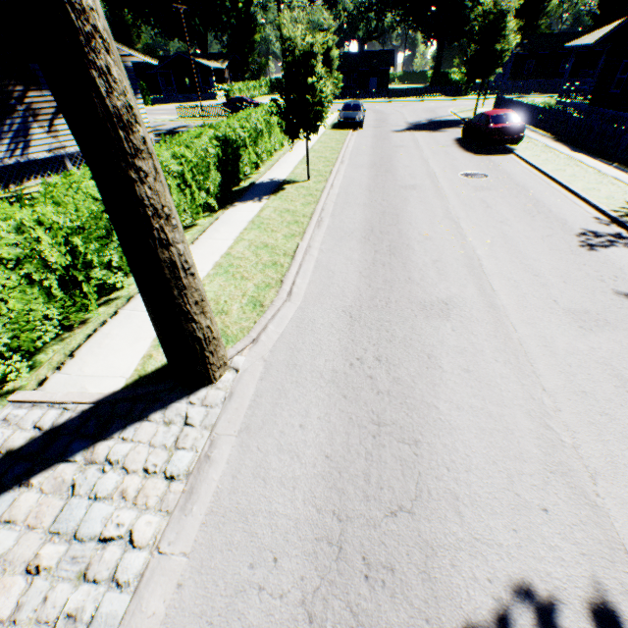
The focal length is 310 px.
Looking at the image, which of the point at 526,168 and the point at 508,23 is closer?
the point at 526,168

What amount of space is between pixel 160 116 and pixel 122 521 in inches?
1800

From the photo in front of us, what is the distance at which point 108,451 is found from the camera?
13.4 ft

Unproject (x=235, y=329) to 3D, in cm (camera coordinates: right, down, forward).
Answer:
(-148, 28, 587)

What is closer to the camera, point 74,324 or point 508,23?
point 74,324

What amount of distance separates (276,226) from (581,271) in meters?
7.88

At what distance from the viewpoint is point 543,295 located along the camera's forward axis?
6.49 meters

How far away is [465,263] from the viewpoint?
765 cm

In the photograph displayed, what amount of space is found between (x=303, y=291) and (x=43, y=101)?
56.4ft

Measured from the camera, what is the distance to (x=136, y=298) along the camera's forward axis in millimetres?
6801

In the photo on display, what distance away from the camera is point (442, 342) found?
5.51m

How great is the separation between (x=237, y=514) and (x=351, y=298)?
4413 mm

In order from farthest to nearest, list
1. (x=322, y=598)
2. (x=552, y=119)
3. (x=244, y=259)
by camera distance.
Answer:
(x=552, y=119)
(x=244, y=259)
(x=322, y=598)

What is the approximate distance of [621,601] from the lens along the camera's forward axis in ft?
9.25

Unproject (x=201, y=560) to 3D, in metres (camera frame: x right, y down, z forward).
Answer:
(-1.13, 2.48, 3.15)

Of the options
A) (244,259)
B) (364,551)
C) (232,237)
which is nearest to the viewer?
(364,551)

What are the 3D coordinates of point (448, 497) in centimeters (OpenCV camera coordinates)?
(152, 208, 354)

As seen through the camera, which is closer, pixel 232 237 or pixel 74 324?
pixel 74 324

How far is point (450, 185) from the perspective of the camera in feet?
40.8

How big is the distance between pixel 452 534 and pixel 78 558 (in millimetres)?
3858

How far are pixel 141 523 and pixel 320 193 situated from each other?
11163mm

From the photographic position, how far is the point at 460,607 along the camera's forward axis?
2826 mm

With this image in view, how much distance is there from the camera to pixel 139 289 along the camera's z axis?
3918 mm
